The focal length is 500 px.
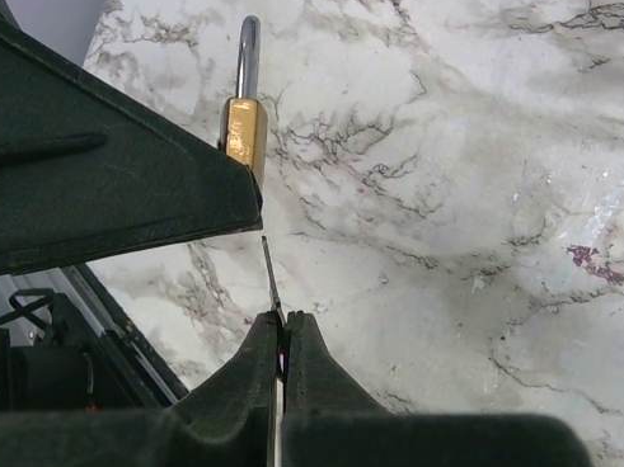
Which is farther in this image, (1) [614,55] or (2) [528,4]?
(2) [528,4]

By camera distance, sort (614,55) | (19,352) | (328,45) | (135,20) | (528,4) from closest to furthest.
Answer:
(614,55)
(528,4)
(328,45)
(19,352)
(135,20)

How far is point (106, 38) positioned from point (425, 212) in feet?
1.339

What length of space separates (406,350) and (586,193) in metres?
0.114

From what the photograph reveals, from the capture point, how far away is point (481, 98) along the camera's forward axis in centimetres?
25.5

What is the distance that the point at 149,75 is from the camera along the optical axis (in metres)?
0.449

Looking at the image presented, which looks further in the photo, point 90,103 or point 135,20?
point 135,20

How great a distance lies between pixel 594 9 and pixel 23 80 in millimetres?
236

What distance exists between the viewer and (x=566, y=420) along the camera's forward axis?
0.681ft

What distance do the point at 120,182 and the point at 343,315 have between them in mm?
196

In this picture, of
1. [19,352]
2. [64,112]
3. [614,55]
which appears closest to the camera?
[64,112]

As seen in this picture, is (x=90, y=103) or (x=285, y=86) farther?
(x=285, y=86)

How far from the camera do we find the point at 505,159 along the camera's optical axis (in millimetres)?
243

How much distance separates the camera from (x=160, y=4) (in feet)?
1.494

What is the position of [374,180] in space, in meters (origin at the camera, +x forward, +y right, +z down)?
(0.287, 0.035, -0.030)

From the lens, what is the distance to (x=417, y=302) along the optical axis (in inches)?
10.18

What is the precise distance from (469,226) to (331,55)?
0.147 m

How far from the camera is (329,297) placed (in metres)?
0.293

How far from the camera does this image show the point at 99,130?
0.352ft

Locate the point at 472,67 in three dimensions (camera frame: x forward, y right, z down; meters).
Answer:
(0.261, 0.083, -0.085)

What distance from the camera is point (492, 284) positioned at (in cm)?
23.6

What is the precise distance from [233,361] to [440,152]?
0.638 ft

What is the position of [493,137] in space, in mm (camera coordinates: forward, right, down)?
(248, 90, -47)
